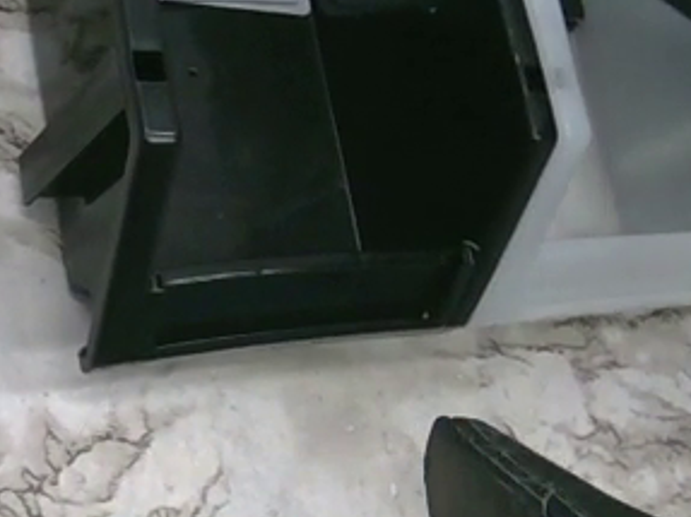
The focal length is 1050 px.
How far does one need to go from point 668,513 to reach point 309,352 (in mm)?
154

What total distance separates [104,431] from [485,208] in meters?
0.12

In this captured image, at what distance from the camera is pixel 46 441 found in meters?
0.26

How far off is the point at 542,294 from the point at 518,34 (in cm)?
8.1

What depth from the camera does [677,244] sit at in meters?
0.35

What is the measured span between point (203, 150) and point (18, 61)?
0.196ft

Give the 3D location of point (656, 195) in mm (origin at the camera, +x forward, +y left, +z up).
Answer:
(393, -107, 22)

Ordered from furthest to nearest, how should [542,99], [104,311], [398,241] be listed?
[398,241] > [542,99] > [104,311]

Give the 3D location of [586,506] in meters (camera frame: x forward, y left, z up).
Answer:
(0.110, -0.024, -0.025)

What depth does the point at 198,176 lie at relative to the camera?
1.010ft

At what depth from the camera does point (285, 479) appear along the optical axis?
30.1cm

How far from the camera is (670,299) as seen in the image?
36.8cm

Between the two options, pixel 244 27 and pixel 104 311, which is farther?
pixel 244 27

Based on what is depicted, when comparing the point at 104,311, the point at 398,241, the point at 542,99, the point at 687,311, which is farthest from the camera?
the point at 687,311

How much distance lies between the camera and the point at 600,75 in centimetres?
41.2

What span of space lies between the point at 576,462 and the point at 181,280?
180 mm

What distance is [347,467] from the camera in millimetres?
315

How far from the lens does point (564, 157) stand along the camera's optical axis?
29.0cm

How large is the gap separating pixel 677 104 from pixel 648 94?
0.01m

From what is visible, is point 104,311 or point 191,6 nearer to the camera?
point 104,311

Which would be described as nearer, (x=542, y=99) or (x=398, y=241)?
(x=542, y=99)

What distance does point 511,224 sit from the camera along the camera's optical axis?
0.968 feet

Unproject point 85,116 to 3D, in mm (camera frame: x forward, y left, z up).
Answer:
(238, 61, 33)
